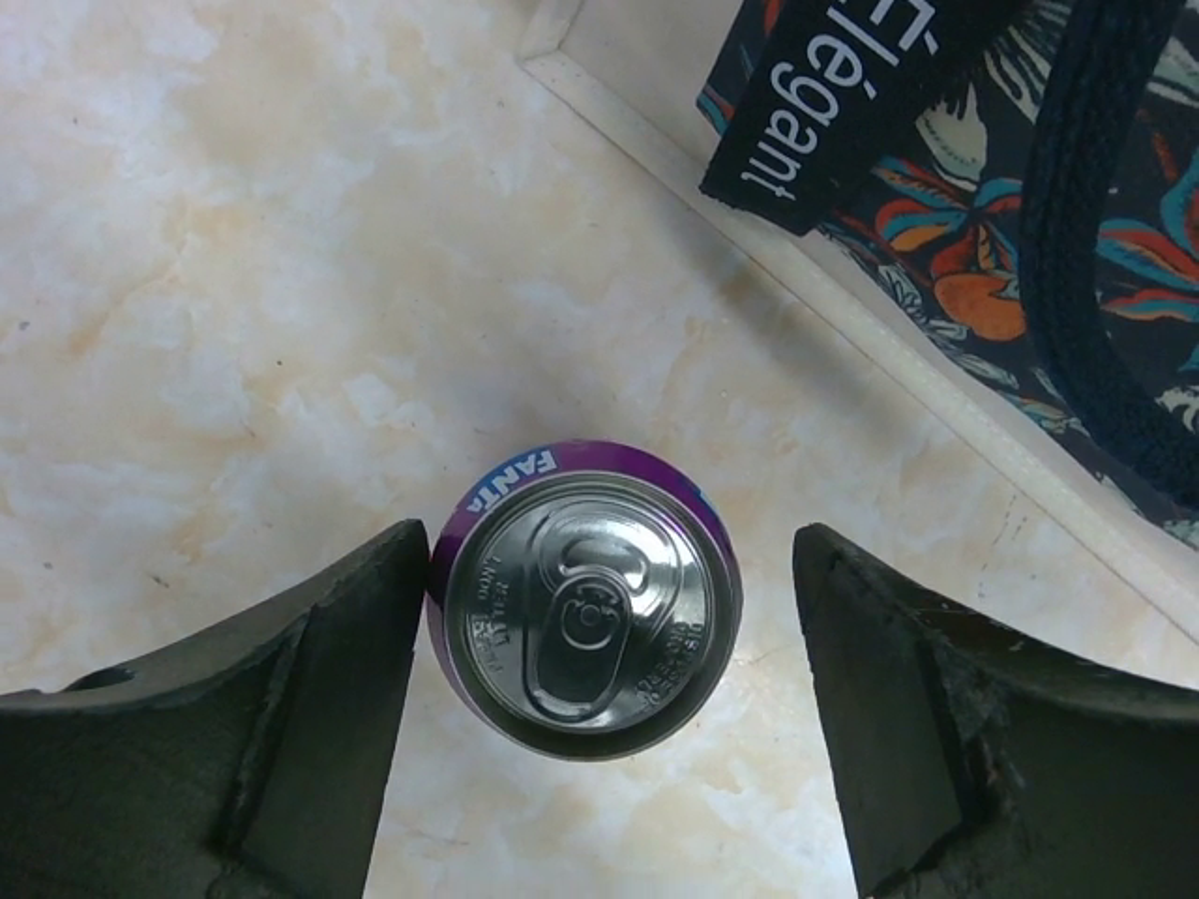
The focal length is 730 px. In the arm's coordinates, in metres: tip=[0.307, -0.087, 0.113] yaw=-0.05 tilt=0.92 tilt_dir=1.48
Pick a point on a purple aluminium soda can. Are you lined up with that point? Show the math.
Purple aluminium soda can: at (585, 585)
Spot straight below the gripper: (613, 544)
Offset right in the picture ≈ -0.006 m
Offset up in the picture ≈ -0.005 m
Picture right, in the arm's axes = (cos(yaw), sin(yaw)) = (cos(-0.05), sin(-0.05)) = (0.999, -0.050)
Picture up, in the arm's axes = (-sin(yaw), cos(yaw)) = (0.050, 0.999)
Move = offset right · picture right + offset up · picture up = -0.006 · (0.999, -0.050) + (-0.005) · (0.050, 0.999) = (-0.006, -0.005) m
Target = tip + move = (0.307, -0.087) + (-0.006, -0.005) = (0.301, -0.092) m
Length of the move = √((-0.006)² + (-0.005)²) = 0.008 m
Lined up (within 0.02 m)? 0.008 < 0.02, so yes
